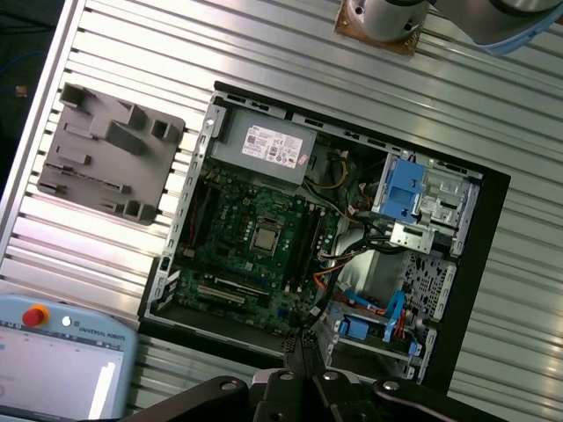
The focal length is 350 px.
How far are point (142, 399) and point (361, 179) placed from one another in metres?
0.56

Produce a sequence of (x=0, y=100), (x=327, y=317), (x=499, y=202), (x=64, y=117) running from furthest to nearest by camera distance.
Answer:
(x=0, y=100) > (x=64, y=117) > (x=327, y=317) > (x=499, y=202)

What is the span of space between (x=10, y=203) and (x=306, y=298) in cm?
56.4

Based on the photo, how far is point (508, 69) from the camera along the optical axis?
663 millimetres

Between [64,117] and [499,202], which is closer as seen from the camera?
[499,202]

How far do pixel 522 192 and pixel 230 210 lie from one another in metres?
0.56

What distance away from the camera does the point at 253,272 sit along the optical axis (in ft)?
2.05

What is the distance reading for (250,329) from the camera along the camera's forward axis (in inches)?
22.85

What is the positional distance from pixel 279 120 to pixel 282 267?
26.6 cm

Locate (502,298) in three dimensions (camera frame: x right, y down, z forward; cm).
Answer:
(42.0, 15.8, 65.4)

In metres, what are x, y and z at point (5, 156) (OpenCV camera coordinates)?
(-1.163, -0.246, 1.448)

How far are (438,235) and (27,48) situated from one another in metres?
1.78

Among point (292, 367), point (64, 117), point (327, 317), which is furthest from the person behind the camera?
point (64, 117)

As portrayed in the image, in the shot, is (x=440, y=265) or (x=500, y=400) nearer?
(x=440, y=265)

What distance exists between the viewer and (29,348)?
589mm

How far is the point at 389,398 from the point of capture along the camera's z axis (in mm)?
102

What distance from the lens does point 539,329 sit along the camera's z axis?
0.66m

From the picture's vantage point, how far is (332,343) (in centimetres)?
49.5

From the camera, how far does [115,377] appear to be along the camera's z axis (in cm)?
59.6

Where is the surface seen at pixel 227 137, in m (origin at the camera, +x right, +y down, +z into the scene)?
(-0.076, -0.108, 0.484)

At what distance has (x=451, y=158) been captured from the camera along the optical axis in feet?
1.58

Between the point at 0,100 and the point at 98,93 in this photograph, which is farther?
the point at 0,100

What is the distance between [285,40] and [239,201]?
0.31m
